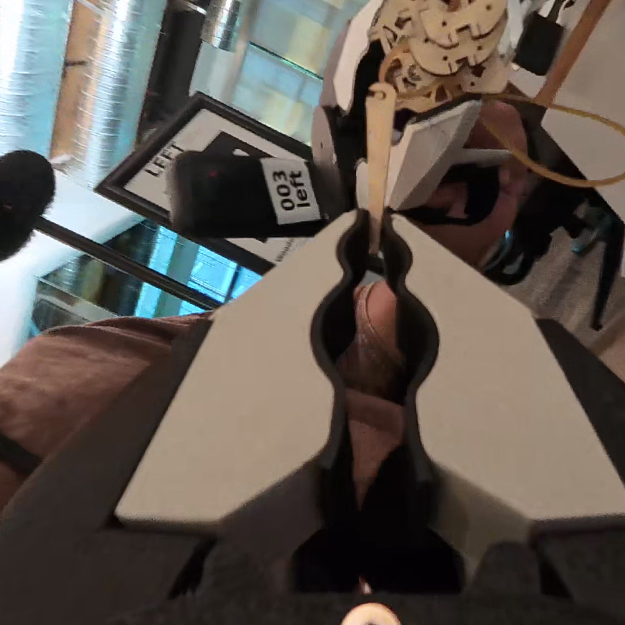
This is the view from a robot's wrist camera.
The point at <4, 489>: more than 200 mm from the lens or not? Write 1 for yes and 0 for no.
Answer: 1
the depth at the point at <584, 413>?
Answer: Approximately 74 mm.
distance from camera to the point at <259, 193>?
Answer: Approximately 295 mm.
